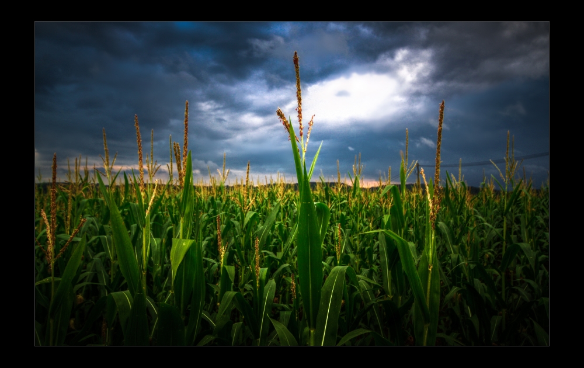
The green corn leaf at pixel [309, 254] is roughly 0.09 metres across.
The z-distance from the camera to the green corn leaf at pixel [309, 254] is 1.21 metres.
